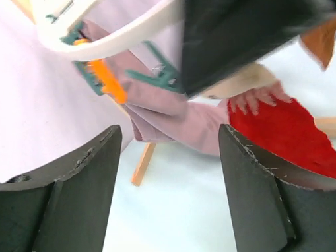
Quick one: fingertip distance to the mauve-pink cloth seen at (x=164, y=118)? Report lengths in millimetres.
295 millimetres
